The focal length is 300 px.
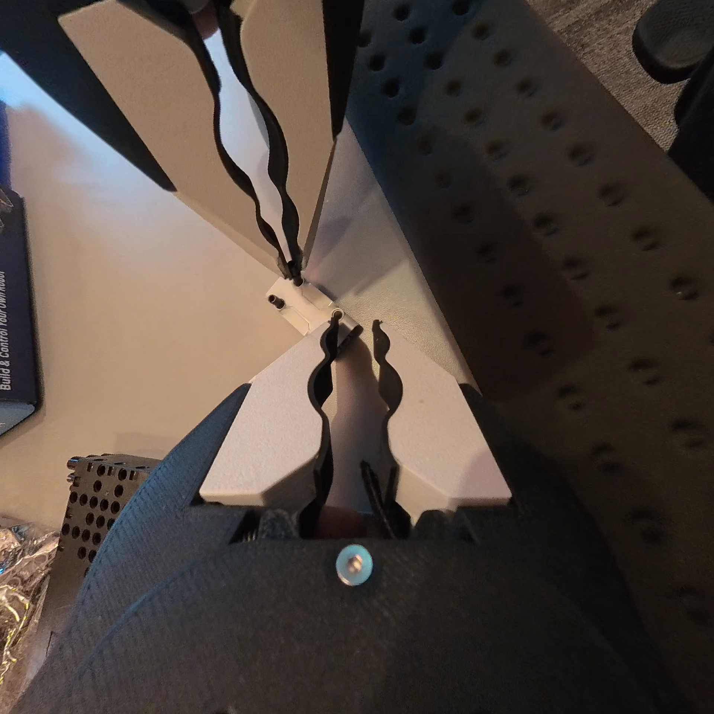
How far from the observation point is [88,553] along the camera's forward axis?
0.152 metres

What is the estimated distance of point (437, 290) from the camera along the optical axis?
144 mm

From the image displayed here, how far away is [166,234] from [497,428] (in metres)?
0.249

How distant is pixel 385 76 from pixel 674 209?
0.148 metres

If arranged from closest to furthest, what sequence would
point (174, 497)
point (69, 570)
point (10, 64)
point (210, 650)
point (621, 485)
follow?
point (210, 650) < point (174, 497) < point (621, 485) < point (69, 570) < point (10, 64)

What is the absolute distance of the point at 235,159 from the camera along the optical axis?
0.212 metres

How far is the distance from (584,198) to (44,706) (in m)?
0.187

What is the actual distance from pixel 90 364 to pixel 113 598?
0.229 m

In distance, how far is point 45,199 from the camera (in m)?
0.277

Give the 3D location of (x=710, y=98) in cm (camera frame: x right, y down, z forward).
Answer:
(14.8, -10.8, 12.6)

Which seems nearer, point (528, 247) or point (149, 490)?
point (149, 490)

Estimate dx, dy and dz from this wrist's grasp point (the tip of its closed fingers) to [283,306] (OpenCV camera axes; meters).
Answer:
(-0.041, -0.013, 0.018)

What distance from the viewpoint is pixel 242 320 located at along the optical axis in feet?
0.600

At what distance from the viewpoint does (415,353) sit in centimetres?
10.9

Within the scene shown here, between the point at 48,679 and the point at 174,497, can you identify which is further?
the point at 174,497

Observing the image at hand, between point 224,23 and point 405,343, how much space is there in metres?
0.107

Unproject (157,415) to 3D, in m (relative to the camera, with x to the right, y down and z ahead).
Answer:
(-0.125, 0.037, 0.189)

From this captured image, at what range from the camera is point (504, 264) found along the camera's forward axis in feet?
0.407

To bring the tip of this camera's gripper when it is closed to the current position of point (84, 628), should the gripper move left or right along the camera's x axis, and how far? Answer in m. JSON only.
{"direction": "left", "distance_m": 0.041}

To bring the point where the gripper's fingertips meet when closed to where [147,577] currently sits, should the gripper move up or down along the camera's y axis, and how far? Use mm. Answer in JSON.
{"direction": "down", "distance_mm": 53}

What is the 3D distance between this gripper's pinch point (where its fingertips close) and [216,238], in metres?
0.125

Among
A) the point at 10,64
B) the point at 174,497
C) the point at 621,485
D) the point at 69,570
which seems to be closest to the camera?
the point at 174,497

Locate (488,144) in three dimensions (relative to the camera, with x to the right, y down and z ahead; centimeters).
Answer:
(5.9, -9.6, 13.5)

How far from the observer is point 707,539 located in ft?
0.295

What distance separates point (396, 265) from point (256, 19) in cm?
10.2

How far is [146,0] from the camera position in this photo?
7.4 centimetres

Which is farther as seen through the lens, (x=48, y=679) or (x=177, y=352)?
(x=177, y=352)
